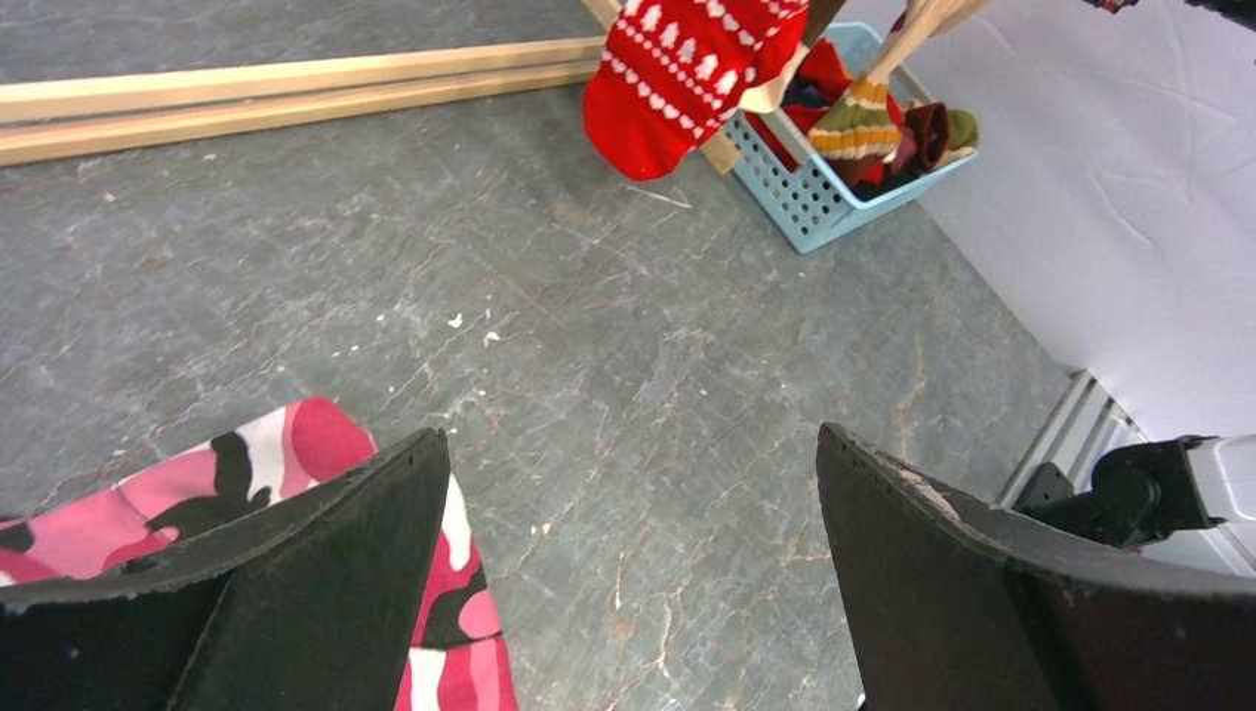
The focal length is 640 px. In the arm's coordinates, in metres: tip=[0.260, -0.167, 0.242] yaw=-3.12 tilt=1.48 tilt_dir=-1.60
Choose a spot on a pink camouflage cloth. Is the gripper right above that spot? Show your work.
Pink camouflage cloth: at (298, 445)
Going straight down, the gripper lands at: (460, 610)
Gap right in the image ~ -0.085 m
Gap up in the image ~ 0.058 m
Image right, in the arm's axes = (cos(yaw), sin(yaw)) = (cos(-3.12), sin(-3.12)) = (-1.000, -0.022)
Image up, in the arm's axes = (-sin(yaw), cos(yaw)) = (0.022, -1.000)
Move = gap right * image right + gap up * image up = -0.085 * (-1.000, -0.022) + 0.058 * (0.022, -1.000) = (0.086, -0.056) m
Target = tip + move = (0.260, -0.167) + (0.086, -0.056) = (0.346, -0.223) m
Length of the move = sqrt(0.086**2 + (-0.056)**2) = 0.103 m
Lined up (within 0.02 m)? 0.103 >= 0.02, so no
